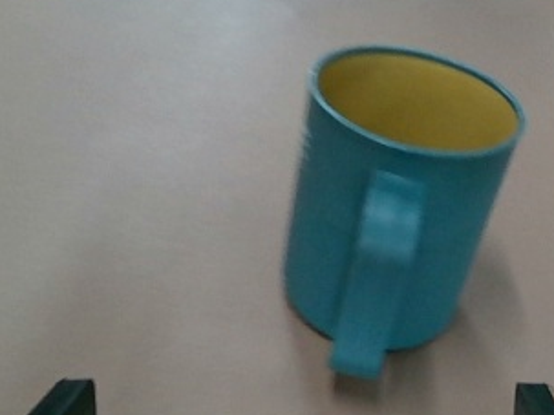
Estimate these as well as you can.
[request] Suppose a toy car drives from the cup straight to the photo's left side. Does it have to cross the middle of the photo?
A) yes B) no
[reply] A) yes
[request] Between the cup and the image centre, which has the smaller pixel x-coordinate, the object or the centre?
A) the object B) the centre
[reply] B) the centre
